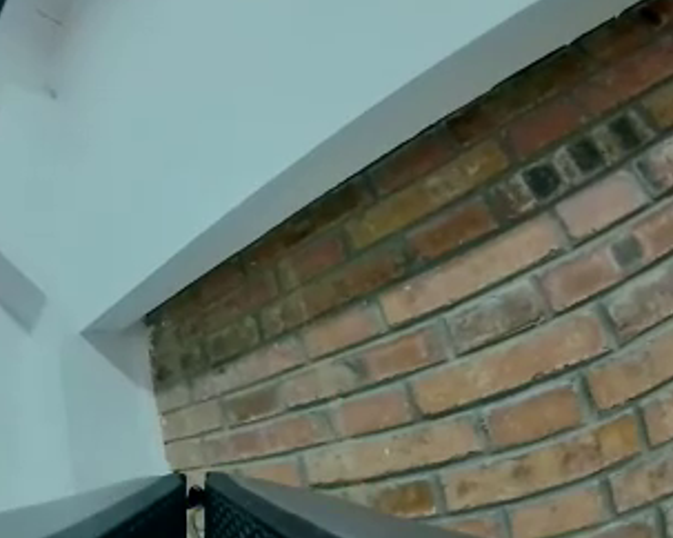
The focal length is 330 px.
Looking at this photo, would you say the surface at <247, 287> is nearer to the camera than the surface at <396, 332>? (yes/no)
No.
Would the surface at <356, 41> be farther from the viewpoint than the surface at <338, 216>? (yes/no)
No.
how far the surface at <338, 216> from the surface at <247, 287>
Approximately 18.8 cm.
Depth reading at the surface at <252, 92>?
Approximately 42.1 cm.
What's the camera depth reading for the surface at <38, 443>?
Approximately 38.3 cm.
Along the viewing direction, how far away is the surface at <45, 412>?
Approximately 41.5 cm.
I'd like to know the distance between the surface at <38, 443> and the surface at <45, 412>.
Approximately 6.1 cm.
